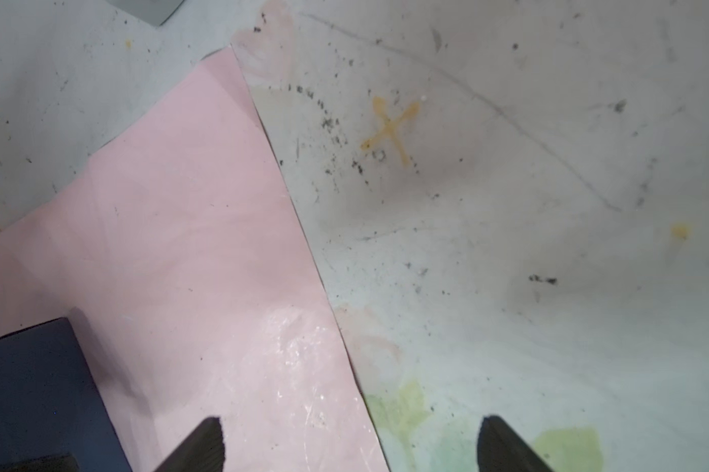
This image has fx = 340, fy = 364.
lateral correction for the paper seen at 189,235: left
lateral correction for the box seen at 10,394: left
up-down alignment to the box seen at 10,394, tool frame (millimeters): down by 85
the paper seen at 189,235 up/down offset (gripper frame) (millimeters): up by 8
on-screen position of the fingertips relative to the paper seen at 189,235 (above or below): below
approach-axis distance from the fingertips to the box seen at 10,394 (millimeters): 89
